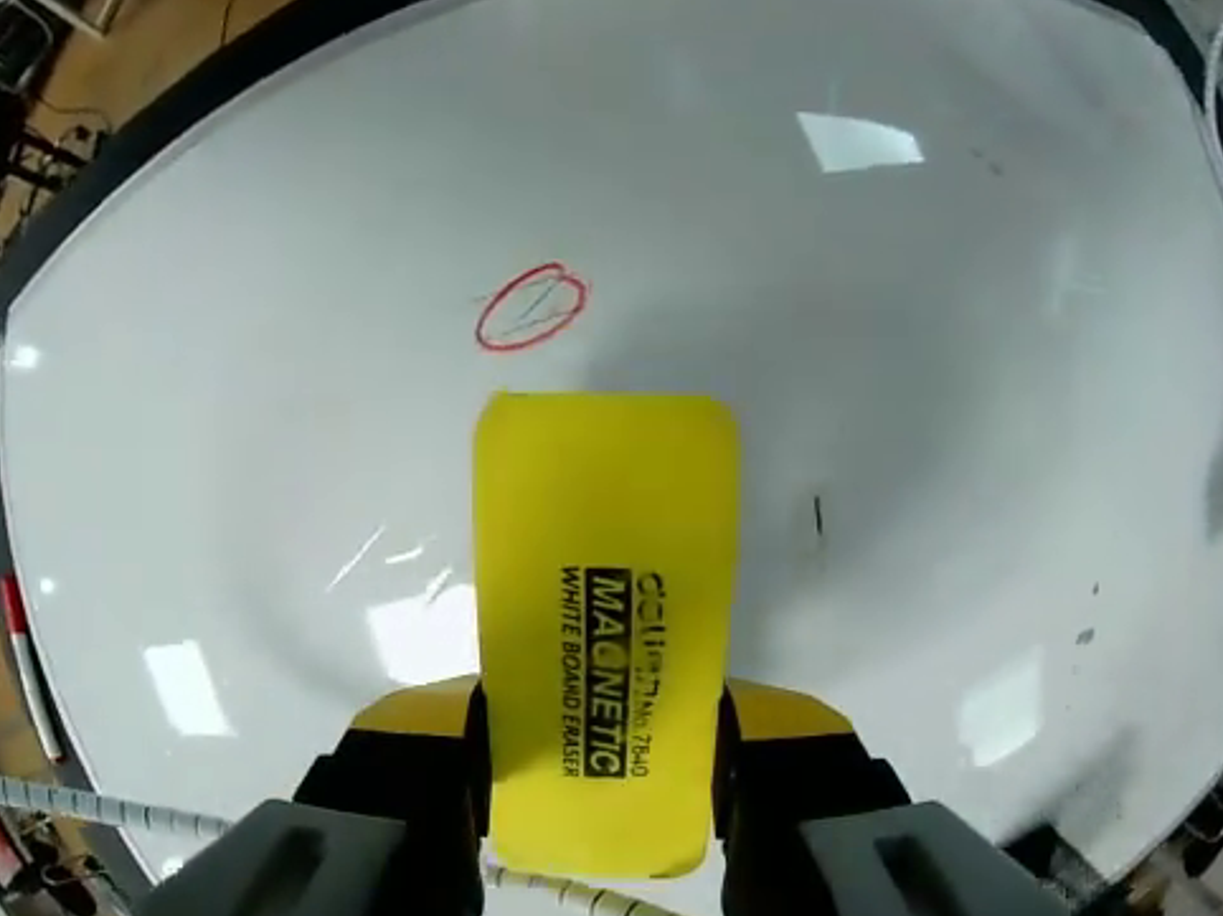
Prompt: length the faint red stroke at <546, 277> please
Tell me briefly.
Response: The overall length of the faint red stroke at <546, 277> works out to 3.7 cm.

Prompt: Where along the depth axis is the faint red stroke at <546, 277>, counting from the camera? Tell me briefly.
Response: From the viewpoint of this photo, the faint red stroke at <546, 277> is 15.4 cm away.

